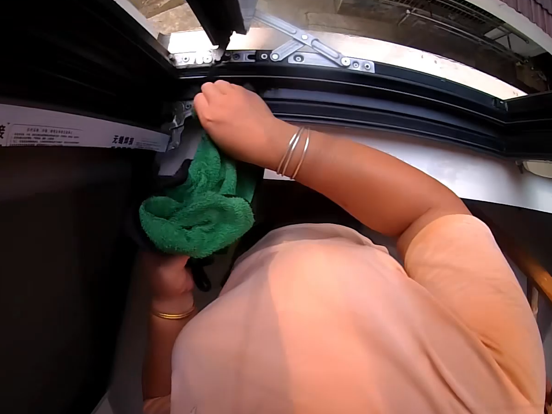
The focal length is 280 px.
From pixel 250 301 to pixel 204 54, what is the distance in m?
0.351

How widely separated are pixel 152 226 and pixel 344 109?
339 mm

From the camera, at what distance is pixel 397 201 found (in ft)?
0.939

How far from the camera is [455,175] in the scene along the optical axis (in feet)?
1.483

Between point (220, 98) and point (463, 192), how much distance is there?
1.512 feet

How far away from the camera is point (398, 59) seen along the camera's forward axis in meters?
0.433

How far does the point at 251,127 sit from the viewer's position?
0.315 metres

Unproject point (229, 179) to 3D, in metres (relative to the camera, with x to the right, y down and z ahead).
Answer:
(-0.057, -0.034, 0.341)

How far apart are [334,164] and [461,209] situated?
15.7cm

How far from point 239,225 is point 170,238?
0.232 ft

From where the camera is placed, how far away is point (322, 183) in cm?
31.8

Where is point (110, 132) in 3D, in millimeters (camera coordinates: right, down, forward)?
(-160, -77, 238)

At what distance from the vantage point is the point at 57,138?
0.529ft

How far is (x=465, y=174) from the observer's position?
1.496 ft

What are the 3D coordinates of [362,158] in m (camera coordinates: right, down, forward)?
(0.096, -0.053, 0.298)

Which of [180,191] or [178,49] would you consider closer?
[180,191]

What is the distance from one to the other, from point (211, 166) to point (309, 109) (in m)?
0.191

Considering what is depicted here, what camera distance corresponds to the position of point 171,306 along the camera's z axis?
31.5cm

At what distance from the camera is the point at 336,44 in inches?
16.82

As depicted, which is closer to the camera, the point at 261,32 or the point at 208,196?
the point at 208,196
